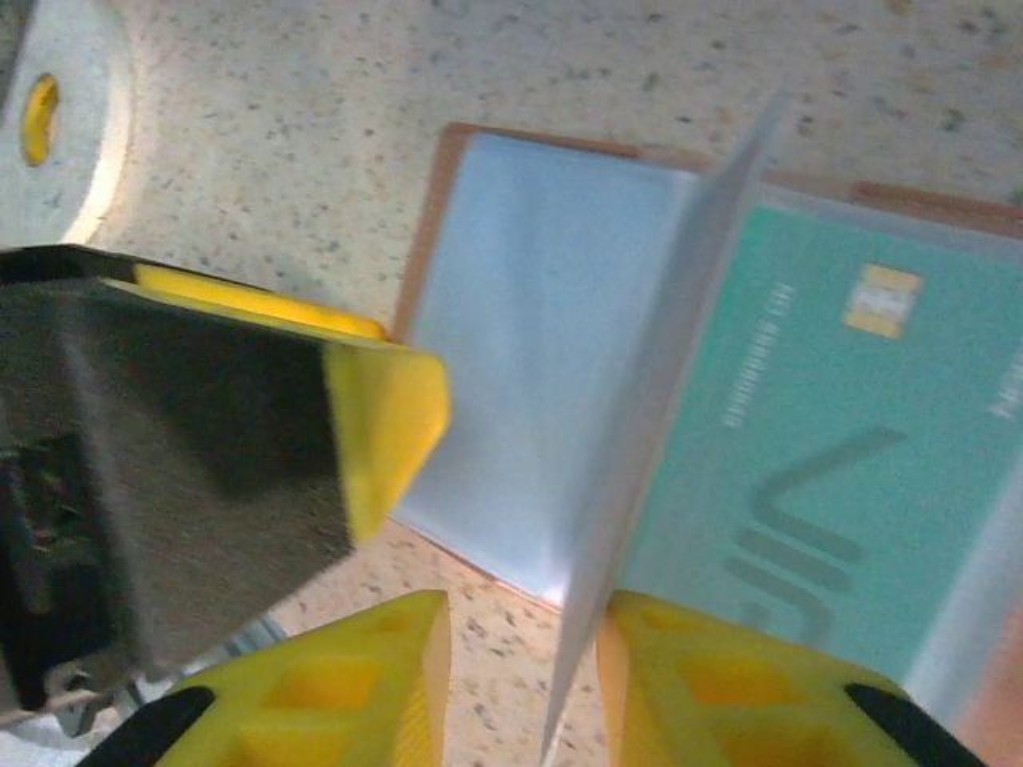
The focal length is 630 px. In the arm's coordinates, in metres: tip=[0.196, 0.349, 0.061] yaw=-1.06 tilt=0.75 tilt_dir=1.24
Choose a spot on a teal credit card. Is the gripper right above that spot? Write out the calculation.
Teal credit card: pixel (831, 464)
Where the gripper would land: (634, 567)
Offset right in the picture ≈ 0.039 m
Offset up in the picture ≈ 0.022 m
Picture right, in the arm's axes = (cos(yaw), sin(yaw)) = (cos(-1.06), sin(-1.06)) = (0.489, -0.872)
Picture up, in the arm's axes = (-sin(yaw), cos(yaw)) = (0.872, 0.489)
Move = offset right × picture right + offset up × picture up = 0.039 × (0.489, -0.872) + 0.022 × (0.872, 0.489) = (0.038, -0.023) m
New position = tip + move = (0.196, 0.349) + (0.038, -0.023) = (0.234, 0.326) m
Length of the move = √(0.038² + (-0.023)²) = 0.044 m
Lined up (within 0.02 m)? 0.044 ≥ 0.02, so no
